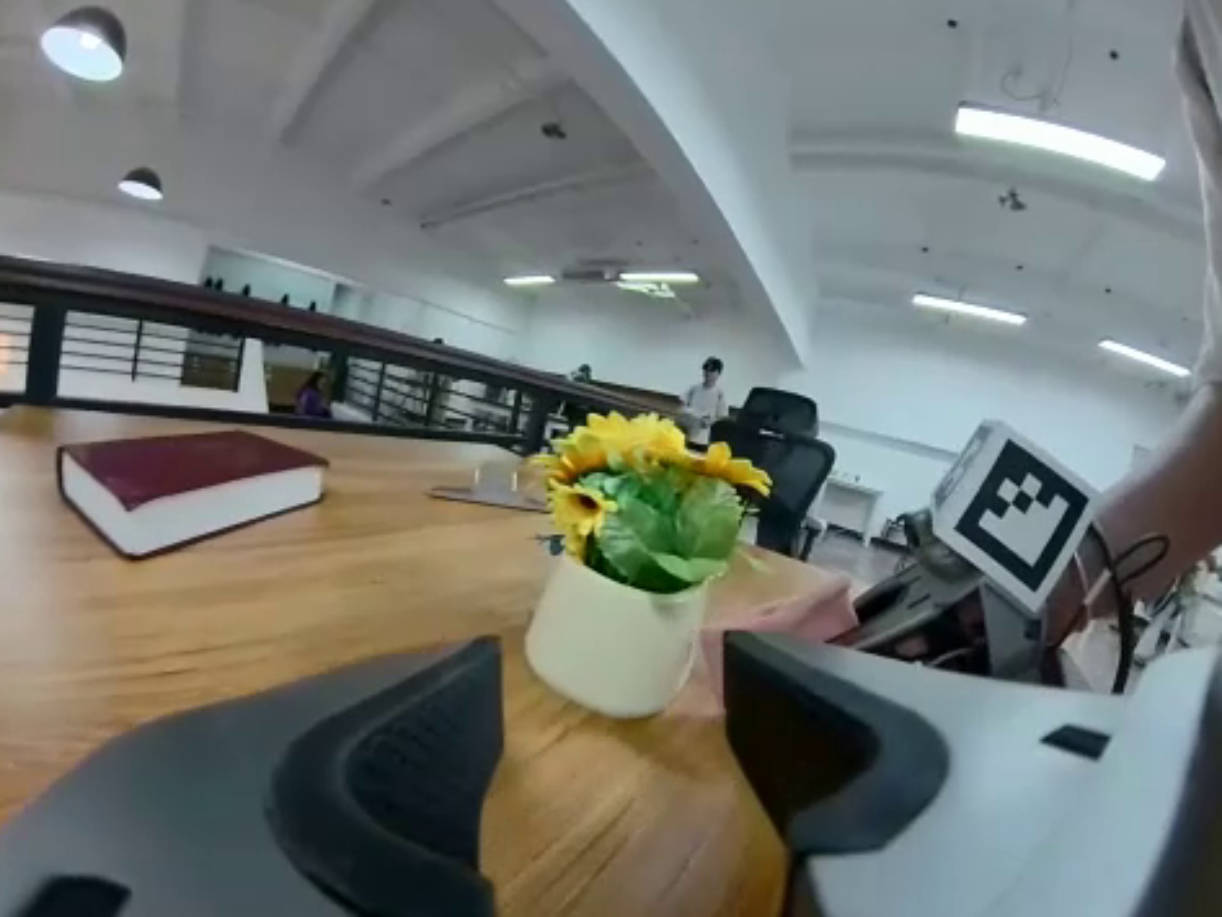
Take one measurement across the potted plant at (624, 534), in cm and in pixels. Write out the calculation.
True size ≈ 17.5 cm
Endpoints: (557, 688), (672, 425)
Size in the image = √((672 − 557)² + (688 − 425)²) = 287 px
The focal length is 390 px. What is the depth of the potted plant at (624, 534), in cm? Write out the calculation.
Distance from the camera = focal length × true size ÷ size in the image = 390 × 17.5 ÷ 287 = 23.8 cm
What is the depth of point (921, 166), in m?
2.293
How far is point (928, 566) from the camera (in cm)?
18.8
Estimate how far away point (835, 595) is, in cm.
22.0
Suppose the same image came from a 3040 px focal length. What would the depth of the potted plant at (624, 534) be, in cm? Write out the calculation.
Distance from the camera = focal length × true size ÷ size in the image = 3040 × 17.5 ÷ 287 = 185.4 cm
